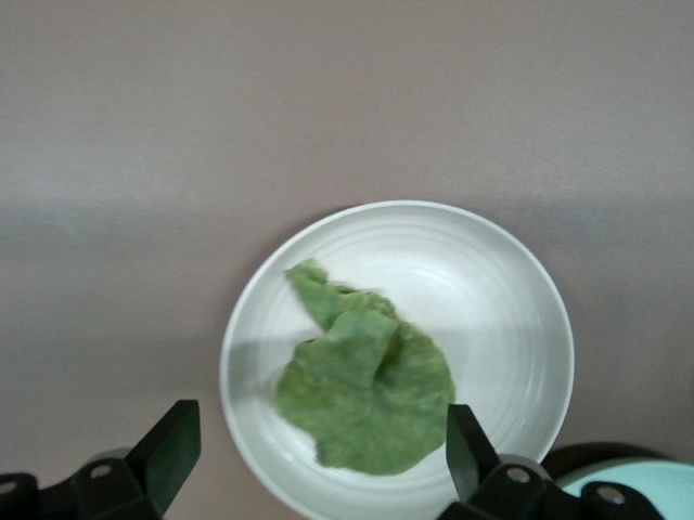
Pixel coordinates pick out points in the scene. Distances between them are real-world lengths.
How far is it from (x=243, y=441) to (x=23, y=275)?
160mm

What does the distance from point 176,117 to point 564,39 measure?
22.5 centimetres

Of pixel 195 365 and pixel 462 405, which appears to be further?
pixel 195 365

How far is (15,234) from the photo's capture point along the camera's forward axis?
239 millimetres

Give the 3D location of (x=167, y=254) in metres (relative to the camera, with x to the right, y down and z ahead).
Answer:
(-0.107, -0.006, 0.245)

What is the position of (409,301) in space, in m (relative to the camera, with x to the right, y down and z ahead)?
(0.035, 0.022, 0.252)

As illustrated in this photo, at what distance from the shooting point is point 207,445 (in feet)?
0.86

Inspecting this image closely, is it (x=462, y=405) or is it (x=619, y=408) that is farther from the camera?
(x=619, y=408)

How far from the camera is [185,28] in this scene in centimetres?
22.8

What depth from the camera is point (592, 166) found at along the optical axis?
9.82 inches

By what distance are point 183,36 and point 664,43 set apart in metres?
0.27

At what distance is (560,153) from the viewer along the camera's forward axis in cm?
24.7

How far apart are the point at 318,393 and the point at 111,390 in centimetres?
12.8

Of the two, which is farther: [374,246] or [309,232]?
[374,246]

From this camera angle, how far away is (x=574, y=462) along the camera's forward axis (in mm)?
277

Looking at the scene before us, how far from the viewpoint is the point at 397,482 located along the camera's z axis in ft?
0.86

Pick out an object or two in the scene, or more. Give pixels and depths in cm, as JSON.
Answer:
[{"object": "plate", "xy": [510, 304], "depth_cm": 24.9}, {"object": "lettuce", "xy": [369, 391], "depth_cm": 24.3}]

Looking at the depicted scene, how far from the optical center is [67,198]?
237 mm
